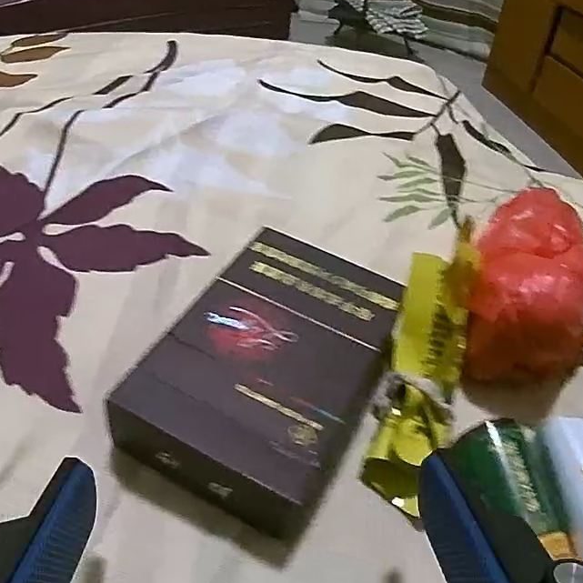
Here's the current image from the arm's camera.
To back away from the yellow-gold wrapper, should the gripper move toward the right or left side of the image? left
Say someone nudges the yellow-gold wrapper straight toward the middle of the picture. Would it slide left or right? left
